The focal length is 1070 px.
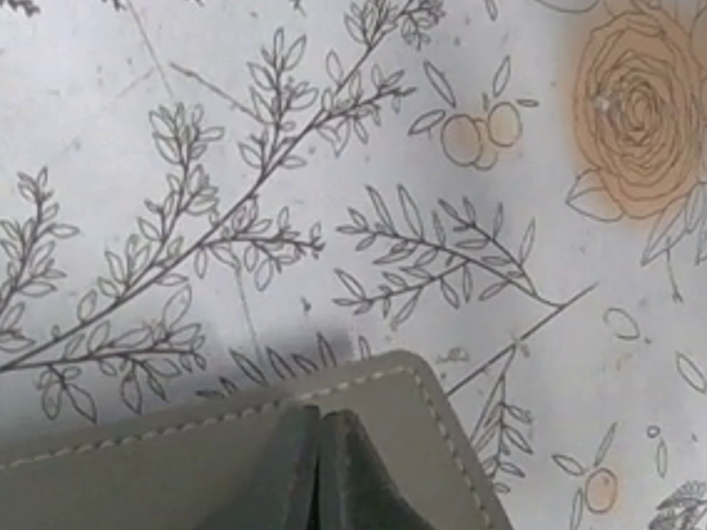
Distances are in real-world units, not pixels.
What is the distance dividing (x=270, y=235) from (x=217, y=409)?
2.8cm

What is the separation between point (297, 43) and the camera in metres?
0.171

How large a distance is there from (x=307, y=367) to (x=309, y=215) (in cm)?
2.5

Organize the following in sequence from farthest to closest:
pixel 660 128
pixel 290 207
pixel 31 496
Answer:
pixel 660 128, pixel 290 207, pixel 31 496

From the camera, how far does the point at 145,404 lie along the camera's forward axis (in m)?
0.158

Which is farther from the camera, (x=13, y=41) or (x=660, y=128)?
(x=660, y=128)

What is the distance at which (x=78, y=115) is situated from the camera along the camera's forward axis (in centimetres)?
15.1

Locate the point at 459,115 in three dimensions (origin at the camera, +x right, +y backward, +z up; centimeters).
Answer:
(1.9, -19.1, 2.6)

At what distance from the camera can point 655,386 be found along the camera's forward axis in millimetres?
223

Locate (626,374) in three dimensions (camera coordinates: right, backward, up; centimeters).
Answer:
(5.5, -21.7, -2.2)

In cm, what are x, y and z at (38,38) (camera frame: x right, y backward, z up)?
(-4.4, -14.8, 3.1)

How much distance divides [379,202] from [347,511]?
0.087m

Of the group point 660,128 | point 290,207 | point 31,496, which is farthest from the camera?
point 660,128

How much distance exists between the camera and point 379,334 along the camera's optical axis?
0.182 m

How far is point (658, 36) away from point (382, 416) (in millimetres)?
103

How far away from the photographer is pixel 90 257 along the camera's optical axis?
152mm

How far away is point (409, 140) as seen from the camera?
0.607ft

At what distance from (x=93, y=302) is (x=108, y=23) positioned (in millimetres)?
40

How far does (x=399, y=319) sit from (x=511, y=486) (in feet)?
0.137

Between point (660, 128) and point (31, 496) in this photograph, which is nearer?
point (31, 496)

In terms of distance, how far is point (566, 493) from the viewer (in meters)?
0.209

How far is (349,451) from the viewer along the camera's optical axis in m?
0.123
